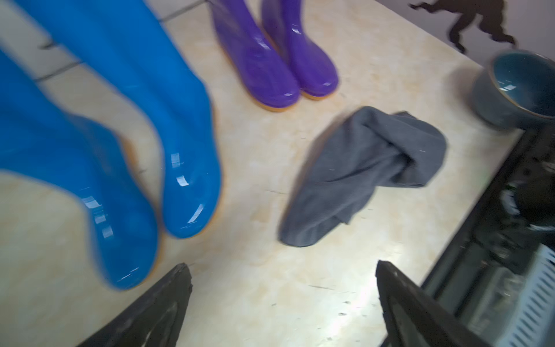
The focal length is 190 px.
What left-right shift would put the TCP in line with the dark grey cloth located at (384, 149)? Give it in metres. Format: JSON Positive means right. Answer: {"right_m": 0.161}
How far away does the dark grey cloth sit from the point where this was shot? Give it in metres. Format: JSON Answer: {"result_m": 0.297}
